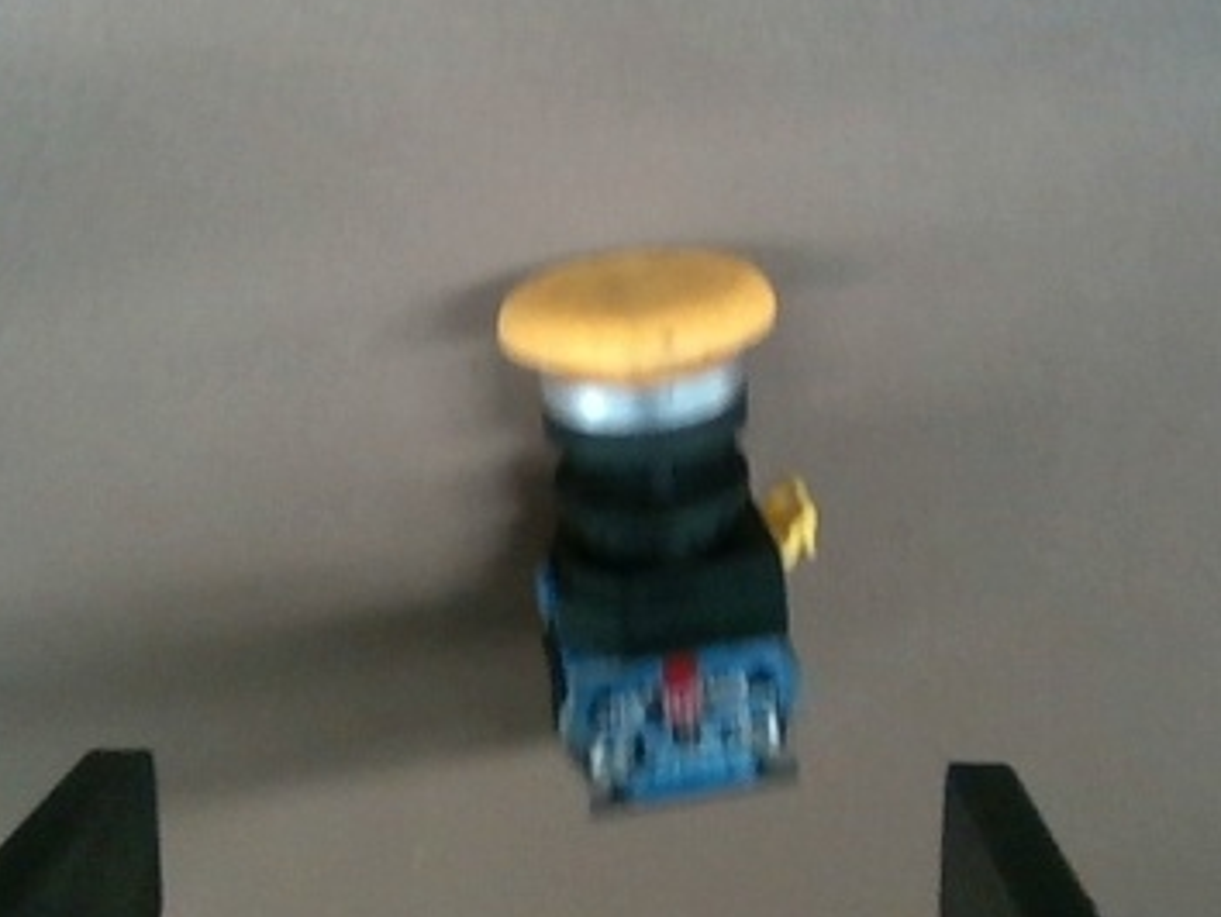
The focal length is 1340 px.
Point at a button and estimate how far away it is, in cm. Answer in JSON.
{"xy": [643, 529], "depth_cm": 18.5}
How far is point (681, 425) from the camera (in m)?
0.182
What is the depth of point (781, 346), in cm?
21.0
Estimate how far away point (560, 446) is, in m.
0.189
